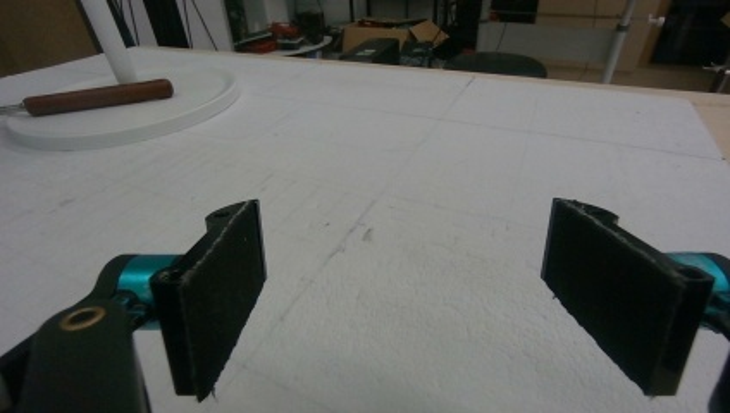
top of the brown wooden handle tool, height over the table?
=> Approx. 0.9 inches.
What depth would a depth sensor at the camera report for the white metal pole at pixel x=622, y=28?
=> Approx. 60.9 inches.
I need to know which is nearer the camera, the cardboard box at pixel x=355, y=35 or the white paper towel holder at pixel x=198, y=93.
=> The white paper towel holder.
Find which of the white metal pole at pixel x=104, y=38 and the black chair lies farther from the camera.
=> The black chair.
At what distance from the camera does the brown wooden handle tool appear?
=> Approx. 14.2 inches.
